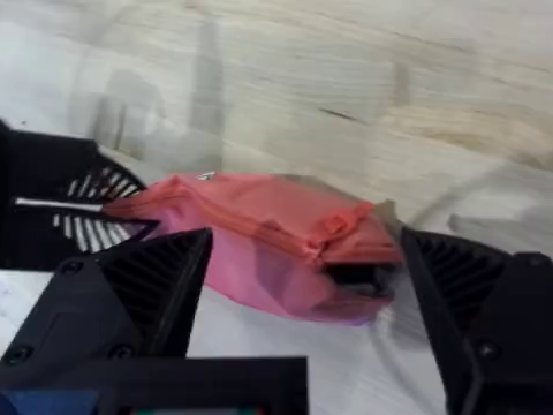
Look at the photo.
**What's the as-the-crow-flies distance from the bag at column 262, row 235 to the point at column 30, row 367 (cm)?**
15

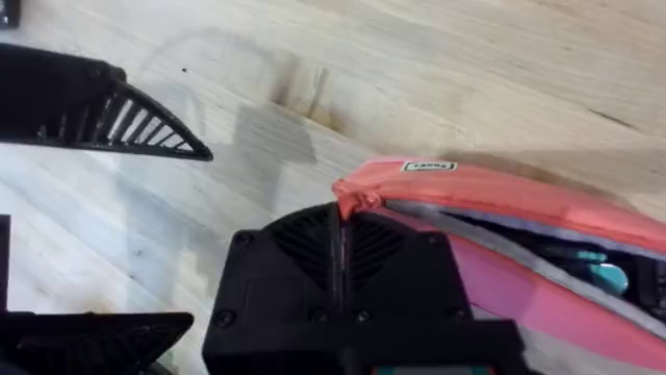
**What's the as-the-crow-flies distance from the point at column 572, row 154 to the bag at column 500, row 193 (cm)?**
10

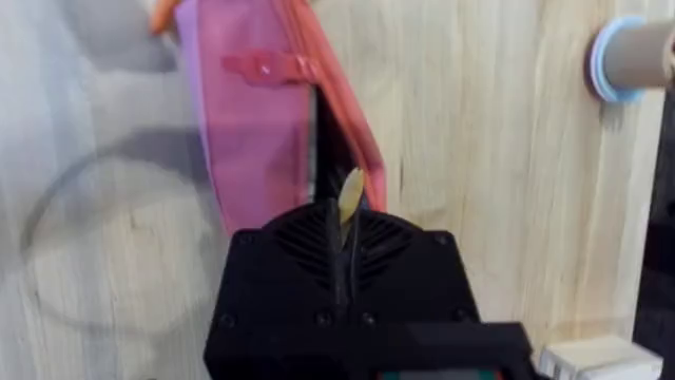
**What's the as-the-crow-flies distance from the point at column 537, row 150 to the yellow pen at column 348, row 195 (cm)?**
27

